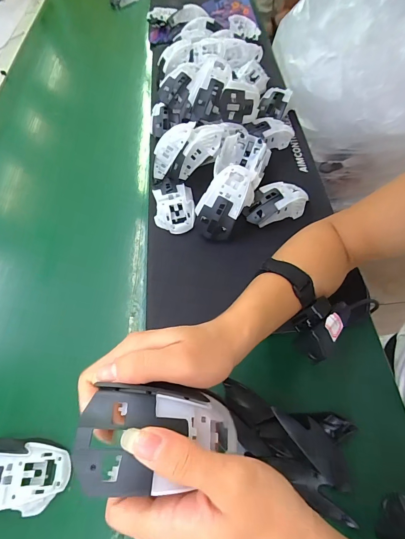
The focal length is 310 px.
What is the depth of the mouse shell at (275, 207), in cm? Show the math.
Edges: (242, 211), (308, 195)
Real size ≈ 10.7 cm
Apparent size = sqrt((308 - 242)^2 + (211 - 195)^2) = 68 px
Depth = focal length * real size / apparent size = 310 * 10.7 / 68 = 48.8 cm
